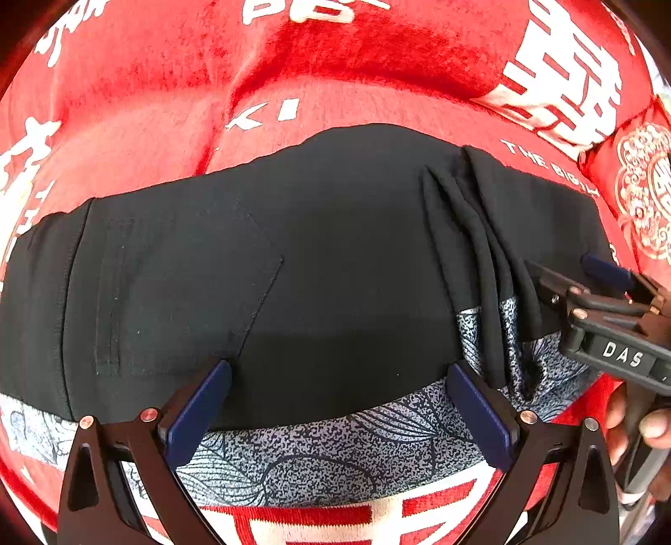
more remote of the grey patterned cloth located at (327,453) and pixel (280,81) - pixel (280,81)
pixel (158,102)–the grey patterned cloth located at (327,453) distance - 39 cm
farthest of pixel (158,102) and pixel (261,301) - pixel (158,102)
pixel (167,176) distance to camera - 17 cm
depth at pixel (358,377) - 11 cm
